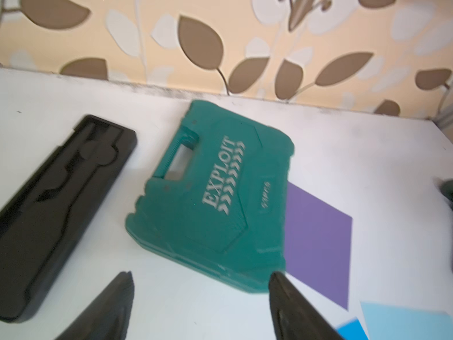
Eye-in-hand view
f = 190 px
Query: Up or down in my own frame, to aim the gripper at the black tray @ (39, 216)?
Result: Down.
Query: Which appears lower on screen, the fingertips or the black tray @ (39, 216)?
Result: The fingertips.
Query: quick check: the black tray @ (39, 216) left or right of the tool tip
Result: Left.
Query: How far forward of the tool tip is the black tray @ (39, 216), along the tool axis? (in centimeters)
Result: Around 11.4 cm.
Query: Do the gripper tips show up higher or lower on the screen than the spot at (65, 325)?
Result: Higher.
